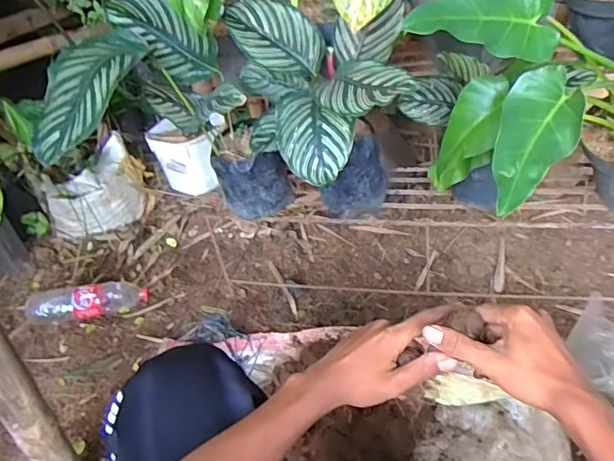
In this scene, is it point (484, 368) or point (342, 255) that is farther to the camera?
point (342, 255)

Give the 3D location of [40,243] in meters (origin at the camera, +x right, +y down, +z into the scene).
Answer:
(-0.947, 0.048, 1.787)

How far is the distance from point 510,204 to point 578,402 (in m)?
0.287

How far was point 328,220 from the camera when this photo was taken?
1.573m

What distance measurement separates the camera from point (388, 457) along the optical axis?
2.904ft

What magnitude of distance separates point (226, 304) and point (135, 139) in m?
1.227

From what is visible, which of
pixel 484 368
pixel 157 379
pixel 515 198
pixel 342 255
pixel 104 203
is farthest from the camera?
pixel 104 203

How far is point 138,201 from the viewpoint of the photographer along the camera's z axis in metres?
1.813

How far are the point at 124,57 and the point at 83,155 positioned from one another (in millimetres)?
938

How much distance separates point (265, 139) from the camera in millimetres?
1043

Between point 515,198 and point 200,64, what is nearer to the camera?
point 515,198

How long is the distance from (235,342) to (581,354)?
28.19 inches

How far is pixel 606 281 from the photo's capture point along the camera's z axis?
121.9 cm

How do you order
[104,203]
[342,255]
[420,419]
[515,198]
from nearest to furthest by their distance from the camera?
[515,198]
[420,419]
[342,255]
[104,203]

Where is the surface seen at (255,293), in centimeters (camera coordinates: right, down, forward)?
(-14.1, 17.0, 137.3)

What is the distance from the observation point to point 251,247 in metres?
1.500

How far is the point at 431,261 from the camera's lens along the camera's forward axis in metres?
1.366

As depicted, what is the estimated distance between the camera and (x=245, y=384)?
502 millimetres

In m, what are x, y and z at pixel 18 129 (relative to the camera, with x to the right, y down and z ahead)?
(-0.856, -0.300, 1.493)

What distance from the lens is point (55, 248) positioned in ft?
5.864

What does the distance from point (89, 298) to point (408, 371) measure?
3.831ft

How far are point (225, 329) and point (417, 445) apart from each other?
0.540 meters

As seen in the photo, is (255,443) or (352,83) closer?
(255,443)
